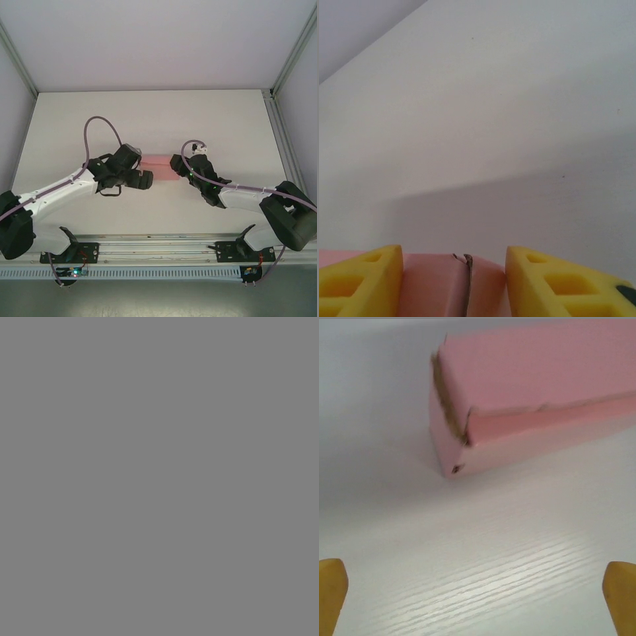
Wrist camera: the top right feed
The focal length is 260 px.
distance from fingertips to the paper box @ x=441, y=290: 0.016 metres
